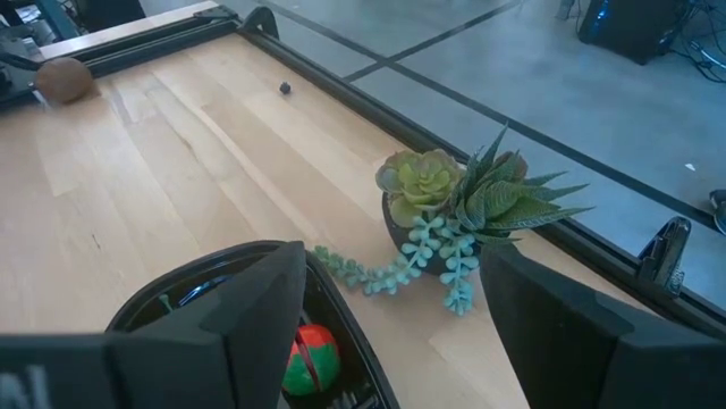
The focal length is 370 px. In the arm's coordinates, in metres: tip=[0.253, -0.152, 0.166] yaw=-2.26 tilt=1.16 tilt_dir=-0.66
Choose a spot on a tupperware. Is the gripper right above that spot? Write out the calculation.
Tupperware: at (149, 309)
Where the gripper would land: below the picture
Error right in the picture: about -0.166 m
Error up in the picture: about 0.064 m
Picture right, in the arm's axes = (cos(yaw), sin(yaw)) = (cos(-2.26), sin(-2.26)) = (-0.636, -0.772)
Picture up, in the arm's axes = (-sin(yaw), cos(yaw)) = (0.772, -0.636)
Move = error right * picture right + error up * picture up = -0.166 * (-0.636, -0.772) + 0.064 * (0.772, -0.636) = (0.155, 0.087) m
Goal = tip + move = (0.253, -0.152) + (0.155, 0.087) = (0.408, -0.065) m
Length of the move = sqrt(0.155^2 + 0.087^2) = 0.178 m
Lined up (within 0.02 m)? 0.178 >= 0.02, so no
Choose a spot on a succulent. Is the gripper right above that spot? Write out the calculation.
Succulent: at (461, 210)
Where the gripper would land: below the picture
Error right in the picture: about 0.049 m
Error up in the picture: about 0.106 m
Picture right, in the arm's axes = (cos(yaw), sin(yaw)) = (cos(-2.26), sin(-2.26)) = (-0.636, -0.772)
Picture up, in the arm's axes = (-sin(yaw), cos(yaw)) = (0.772, -0.636)
Move = error right * picture right + error up * picture up = 0.049 * (-0.636, -0.772) + 0.106 * (0.772, -0.636) = (0.051, -0.105) m
Goal = tip + move = (0.253, -0.152) + (0.051, -0.105) = (0.304, -0.257) m
Length of the move = sqrt(0.051^2 + (-0.105)^2) = 0.117 m
Lined up (within 0.02 m)? 0.117 >= 0.02, so no
